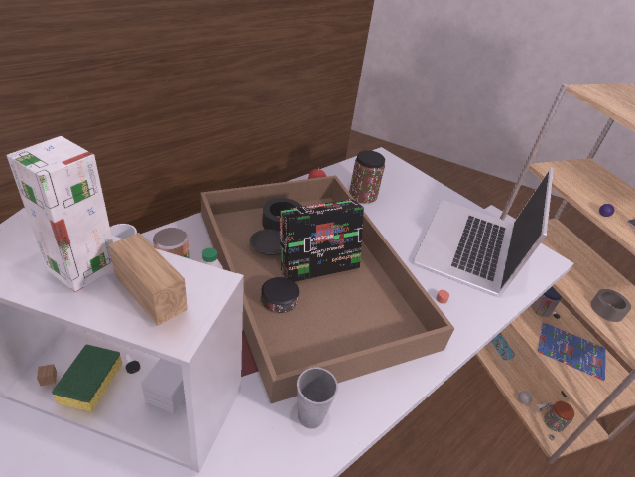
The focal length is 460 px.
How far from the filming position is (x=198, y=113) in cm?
130.7

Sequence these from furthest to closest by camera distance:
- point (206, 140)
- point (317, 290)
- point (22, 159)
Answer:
point (206, 140) → point (317, 290) → point (22, 159)

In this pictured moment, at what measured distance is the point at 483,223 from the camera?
138.5 cm

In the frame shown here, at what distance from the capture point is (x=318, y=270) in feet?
3.643

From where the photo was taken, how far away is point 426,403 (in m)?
1.934

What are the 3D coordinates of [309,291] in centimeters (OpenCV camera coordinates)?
(-2.0, 12.6, 109.6)

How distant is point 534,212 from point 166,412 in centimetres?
98.8

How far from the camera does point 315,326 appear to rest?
101.7 cm

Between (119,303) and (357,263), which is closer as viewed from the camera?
(119,303)

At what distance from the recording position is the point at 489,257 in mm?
1260

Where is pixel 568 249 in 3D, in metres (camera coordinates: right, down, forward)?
(1.000, 0.046, 1.843)

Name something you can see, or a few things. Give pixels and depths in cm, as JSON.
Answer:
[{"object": "sponge", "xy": [87, 378], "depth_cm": 81.0}, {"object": "box", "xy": [320, 239], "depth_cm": 107.6}, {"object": "block", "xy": [47, 375], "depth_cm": 81.8}]

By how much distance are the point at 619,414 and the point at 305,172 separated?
1.715m

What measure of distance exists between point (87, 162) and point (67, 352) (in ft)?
1.634

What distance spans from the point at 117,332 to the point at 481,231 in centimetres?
107.0

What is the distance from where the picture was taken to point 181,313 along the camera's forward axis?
2.038ft

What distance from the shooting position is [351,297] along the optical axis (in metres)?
1.098

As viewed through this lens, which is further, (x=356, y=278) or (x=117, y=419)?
(x=356, y=278)
